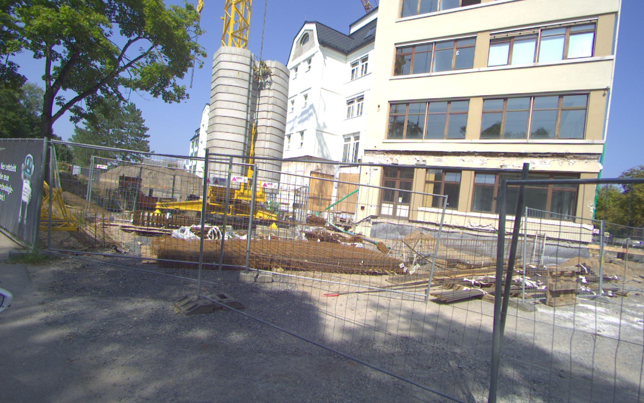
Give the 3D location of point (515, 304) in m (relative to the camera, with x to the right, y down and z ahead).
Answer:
(3.84, 1.81, 6.62)

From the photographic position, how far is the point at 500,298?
7.42m

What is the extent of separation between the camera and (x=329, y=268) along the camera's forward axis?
770cm

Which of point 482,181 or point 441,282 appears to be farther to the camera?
point 482,181

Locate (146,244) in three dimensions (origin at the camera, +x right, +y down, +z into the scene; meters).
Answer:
(-4.56, 0.85, 8.54)

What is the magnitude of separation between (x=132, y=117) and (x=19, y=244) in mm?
68108

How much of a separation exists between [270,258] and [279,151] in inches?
284

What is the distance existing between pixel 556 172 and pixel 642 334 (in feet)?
48.8

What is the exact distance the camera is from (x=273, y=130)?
13138mm

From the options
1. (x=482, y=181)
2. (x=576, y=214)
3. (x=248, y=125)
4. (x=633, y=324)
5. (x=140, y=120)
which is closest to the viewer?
(x=633, y=324)

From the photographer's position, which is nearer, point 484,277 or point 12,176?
point 12,176

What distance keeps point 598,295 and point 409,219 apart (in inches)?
518

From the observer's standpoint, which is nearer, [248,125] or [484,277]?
[484,277]

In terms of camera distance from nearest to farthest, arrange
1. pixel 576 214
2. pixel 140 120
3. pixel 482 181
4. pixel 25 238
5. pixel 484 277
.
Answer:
pixel 25 238 → pixel 484 277 → pixel 576 214 → pixel 482 181 → pixel 140 120

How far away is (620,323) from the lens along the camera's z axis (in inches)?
249

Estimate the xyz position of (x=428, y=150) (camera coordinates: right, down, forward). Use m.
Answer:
(6.75, -3.67, 21.21)

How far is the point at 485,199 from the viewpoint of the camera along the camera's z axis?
30122 millimetres

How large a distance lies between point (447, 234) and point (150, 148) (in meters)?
62.8

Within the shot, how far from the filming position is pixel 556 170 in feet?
58.6

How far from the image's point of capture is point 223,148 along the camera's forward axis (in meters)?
12.2

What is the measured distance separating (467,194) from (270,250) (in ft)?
52.2

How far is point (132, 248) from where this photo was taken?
26.0ft

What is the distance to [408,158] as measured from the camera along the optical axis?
21905 millimetres
